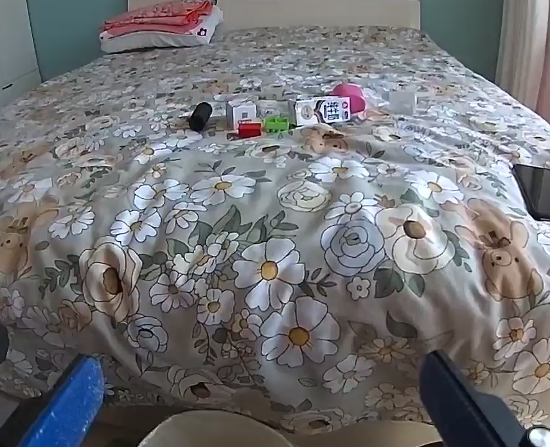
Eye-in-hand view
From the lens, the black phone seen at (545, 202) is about 48.4 cm away.
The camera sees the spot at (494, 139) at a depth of 66.6 cm.
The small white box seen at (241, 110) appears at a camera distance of 69.9 cm.
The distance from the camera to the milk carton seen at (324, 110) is 73.7 cm.
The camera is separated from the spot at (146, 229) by 43.4 cm.
